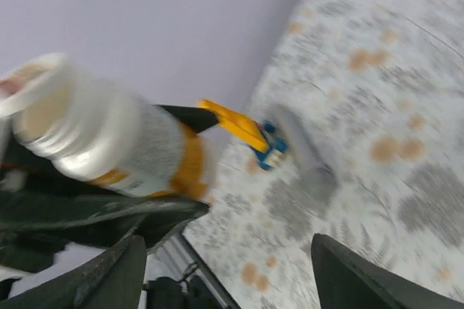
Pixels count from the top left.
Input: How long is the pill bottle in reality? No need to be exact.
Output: around 5 inches
